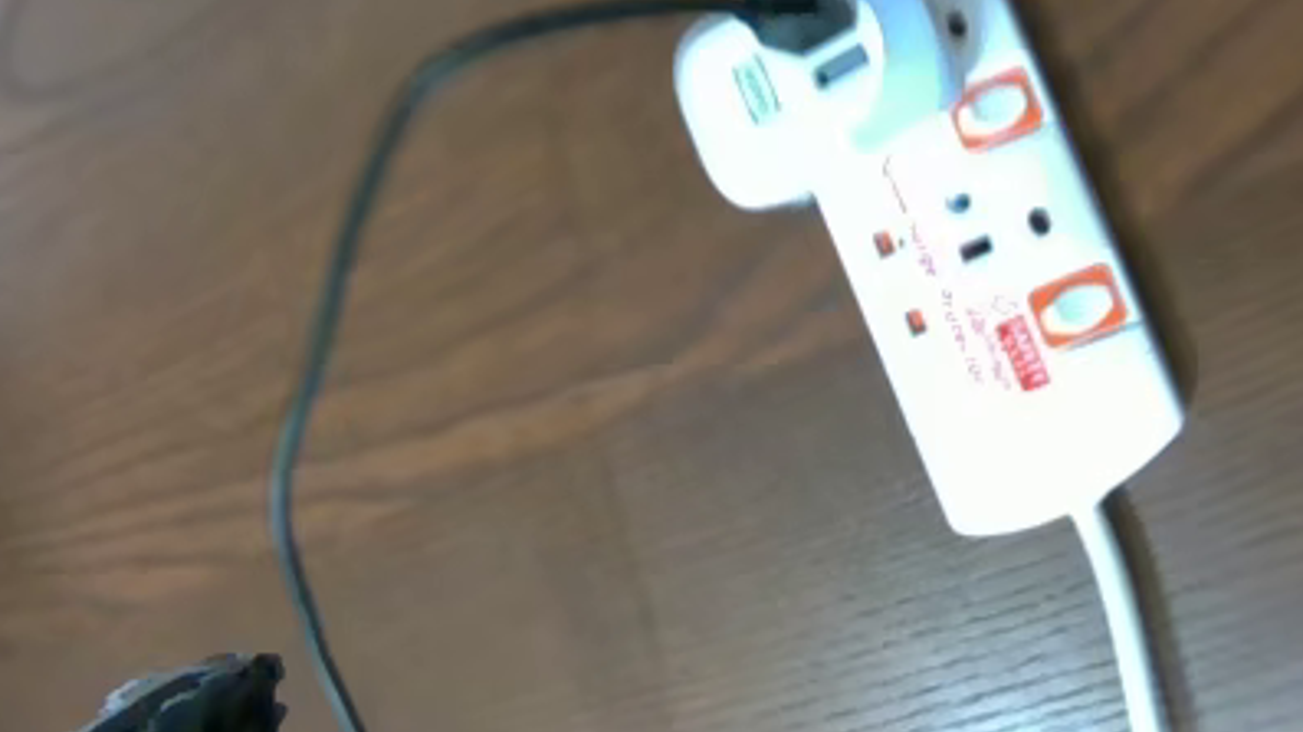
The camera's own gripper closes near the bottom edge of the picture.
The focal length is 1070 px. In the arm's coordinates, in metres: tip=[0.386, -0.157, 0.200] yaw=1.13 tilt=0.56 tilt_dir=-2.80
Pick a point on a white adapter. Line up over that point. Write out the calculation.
White adapter: pixel (897, 126)
Where the gripper would land: (1075, 432)
Gap right in the image ≈ -0.039 m
Gap up in the image ≈ 0.075 m
Image right, in the arm's axes = (cos(yaw), sin(yaw)) = (cos(1.13), sin(1.13)) = (0.427, 0.904)
Image up, in the arm's axes = (-sin(yaw), cos(yaw)) = (-0.904, 0.427)
Move = gap right · image right + gap up · image up = -0.039 · (0.427, 0.904) + 0.075 · (-0.904, 0.427) = (-0.084, -0.003) m
Goal = tip + move = (0.386, -0.157) + (-0.084, -0.003) = (0.302, -0.160) m
Length of the move = √((-0.084)² + (-0.003)²) = 0.084 m
Lined up to begin with (within 0.02 m)? 0.084 ≥ 0.02, so no
